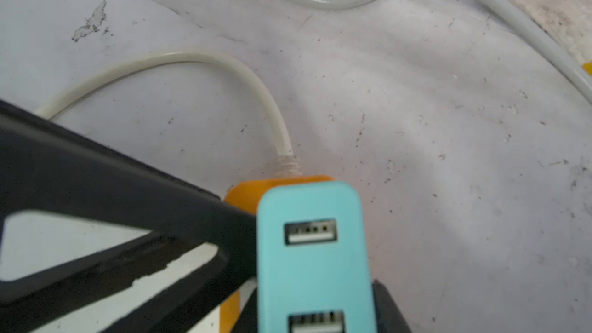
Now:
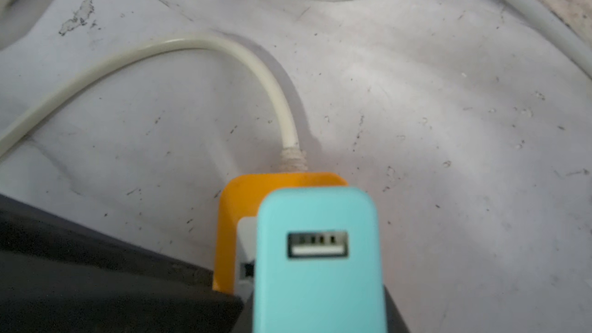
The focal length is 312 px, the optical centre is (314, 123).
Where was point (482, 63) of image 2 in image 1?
[471, 65]
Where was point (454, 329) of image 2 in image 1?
[453, 306]
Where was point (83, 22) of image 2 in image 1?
[95, 29]
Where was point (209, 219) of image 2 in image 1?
hidden
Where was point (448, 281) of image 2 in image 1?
[446, 263]
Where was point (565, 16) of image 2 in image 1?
[543, 23]
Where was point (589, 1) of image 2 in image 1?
[563, 10]
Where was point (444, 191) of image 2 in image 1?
[440, 181]
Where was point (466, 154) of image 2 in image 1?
[459, 148]
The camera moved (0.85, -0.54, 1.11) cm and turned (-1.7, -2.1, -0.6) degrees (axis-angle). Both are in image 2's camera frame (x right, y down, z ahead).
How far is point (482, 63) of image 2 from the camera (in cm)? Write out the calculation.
Match in image 1: (471, 65)
Lens distortion: small
With the camera's turn undone = (471, 65) rotated by (1.7, 2.1, 0.6) degrees = (487, 56)
Shift in y = 56 − 63 = -7 px, too small to triangulate
Depth ≈ 15.5 cm
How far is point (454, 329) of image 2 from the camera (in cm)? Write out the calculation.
Match in image 1: (453, 306)
Lens distortion: small, but non-square pixels can throw off triangulation
Depth ≈ 12.3 cm
